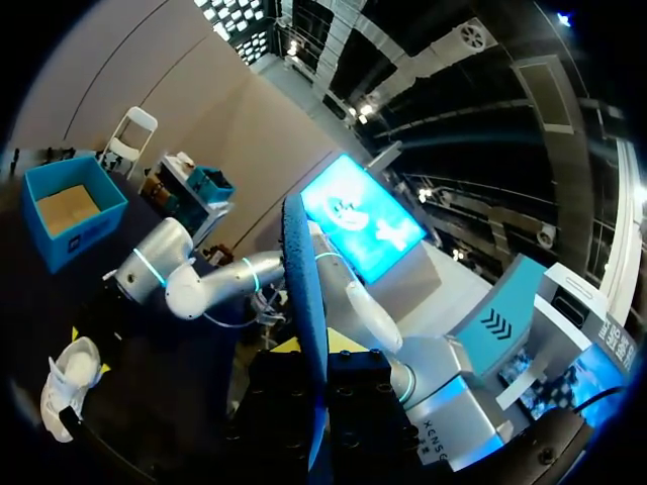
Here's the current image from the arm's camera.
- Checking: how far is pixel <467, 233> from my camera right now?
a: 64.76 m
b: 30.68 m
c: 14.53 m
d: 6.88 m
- d: 6.88 m
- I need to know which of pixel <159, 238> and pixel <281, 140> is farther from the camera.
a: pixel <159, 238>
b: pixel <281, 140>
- b: pixel <281, 140>
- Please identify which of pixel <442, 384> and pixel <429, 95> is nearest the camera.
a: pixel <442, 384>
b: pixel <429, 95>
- a: pixel <442, 384>
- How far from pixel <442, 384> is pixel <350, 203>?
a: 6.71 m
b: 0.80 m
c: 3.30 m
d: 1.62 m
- d: 1.62 m
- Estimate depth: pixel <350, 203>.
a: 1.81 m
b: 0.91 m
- a: 1.81 m
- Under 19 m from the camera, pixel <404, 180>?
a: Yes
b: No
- a: Yes
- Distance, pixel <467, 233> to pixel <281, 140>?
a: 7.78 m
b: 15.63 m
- a: 7.78 m
